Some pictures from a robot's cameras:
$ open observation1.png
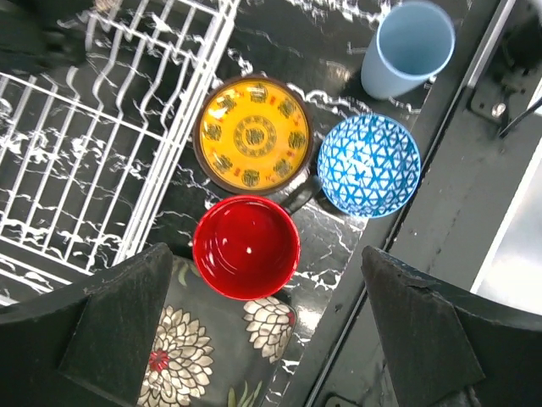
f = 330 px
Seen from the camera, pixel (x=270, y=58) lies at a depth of 43.0 centimetres.
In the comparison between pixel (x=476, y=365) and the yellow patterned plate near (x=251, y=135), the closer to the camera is pixel (x=476, y=365).
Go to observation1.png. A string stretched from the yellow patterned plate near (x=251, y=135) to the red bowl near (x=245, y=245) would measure 14.1 centimetres.
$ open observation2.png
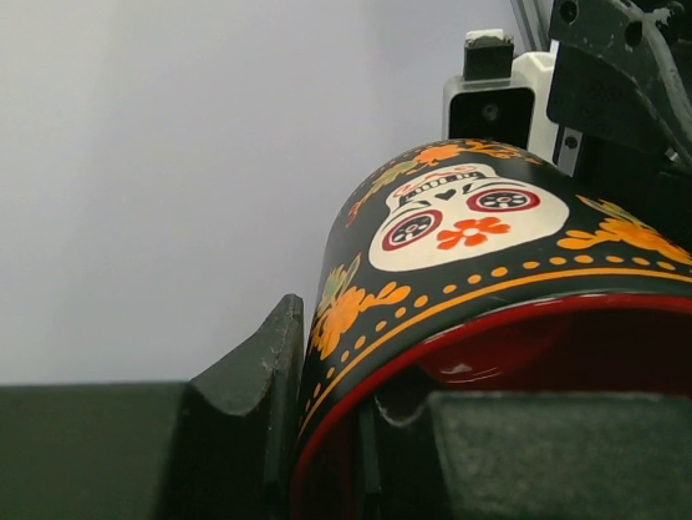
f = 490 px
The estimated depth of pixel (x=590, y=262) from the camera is 8.1 centimetres.
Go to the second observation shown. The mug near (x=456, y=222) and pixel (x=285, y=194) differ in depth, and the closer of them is the mug near (x=456, y=222).
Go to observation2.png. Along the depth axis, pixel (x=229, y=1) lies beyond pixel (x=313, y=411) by 39.3 centimetres.
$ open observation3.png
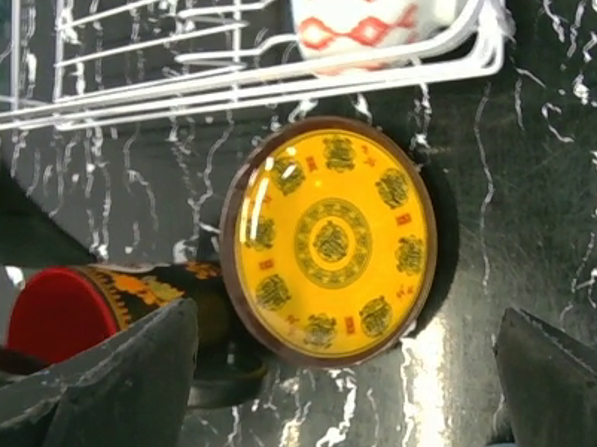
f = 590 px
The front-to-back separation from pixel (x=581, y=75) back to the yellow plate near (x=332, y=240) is 7.5 centimetres.
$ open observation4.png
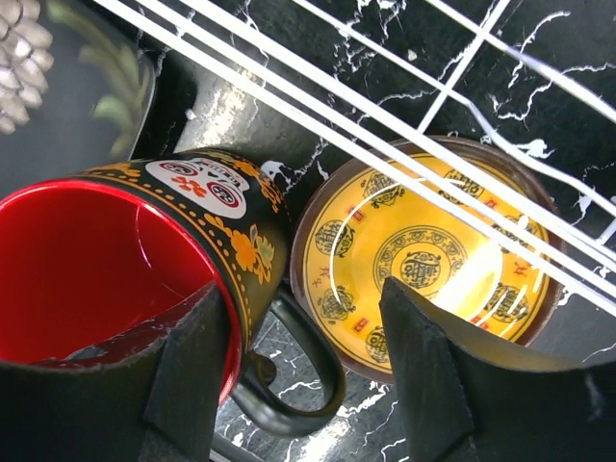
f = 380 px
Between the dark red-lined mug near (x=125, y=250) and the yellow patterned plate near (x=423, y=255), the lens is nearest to the dark red-lined mug.
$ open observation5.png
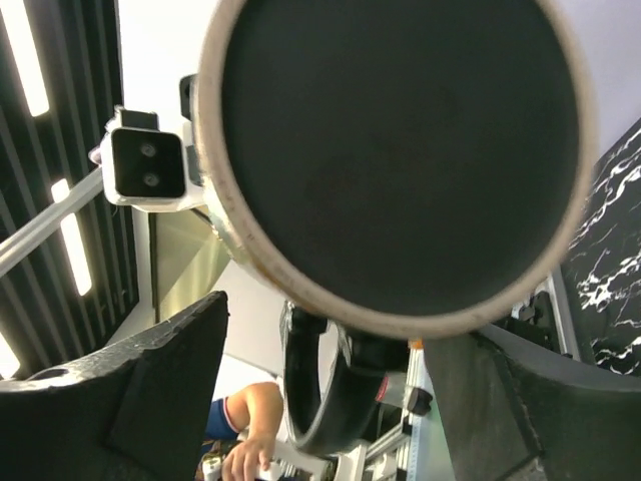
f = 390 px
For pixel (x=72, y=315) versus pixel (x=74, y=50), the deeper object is pixel (x=72, y=315).
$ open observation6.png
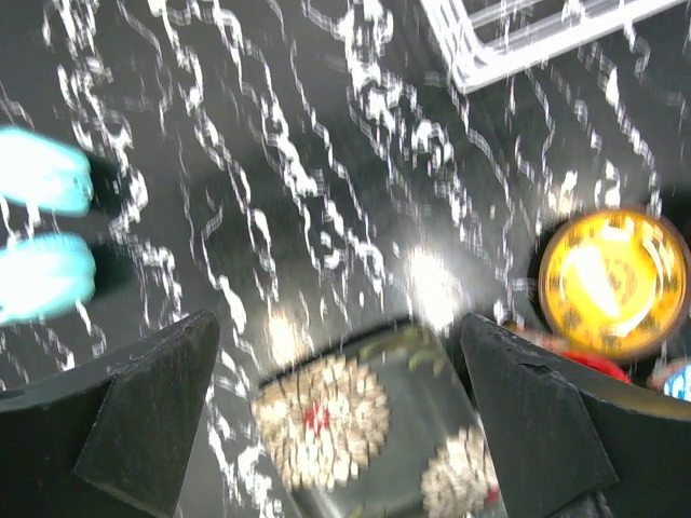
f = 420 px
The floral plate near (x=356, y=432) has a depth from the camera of 41.3 centimetres.
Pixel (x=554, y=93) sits 41.0 centimetres from the camera.
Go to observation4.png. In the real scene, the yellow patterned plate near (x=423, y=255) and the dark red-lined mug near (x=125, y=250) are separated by 16.2 centimetres, point to point.
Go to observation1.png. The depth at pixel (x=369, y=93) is 42.0 centimetres.
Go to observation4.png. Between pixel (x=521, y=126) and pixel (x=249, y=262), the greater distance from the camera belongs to pixel (x=521, y=126).
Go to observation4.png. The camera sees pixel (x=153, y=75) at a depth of 21.2 centimetres.
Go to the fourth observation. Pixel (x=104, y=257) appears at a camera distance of 17.7 centimetres.
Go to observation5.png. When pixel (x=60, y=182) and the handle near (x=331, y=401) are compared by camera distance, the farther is pixel (x=60, y=182).
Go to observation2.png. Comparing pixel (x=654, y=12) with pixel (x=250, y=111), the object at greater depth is pixel (x=250, y=111).
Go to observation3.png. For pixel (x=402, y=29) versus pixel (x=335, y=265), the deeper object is pixel (x=335, y=265).
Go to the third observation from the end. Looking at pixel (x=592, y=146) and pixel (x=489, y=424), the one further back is pixel (x=592, y=146).
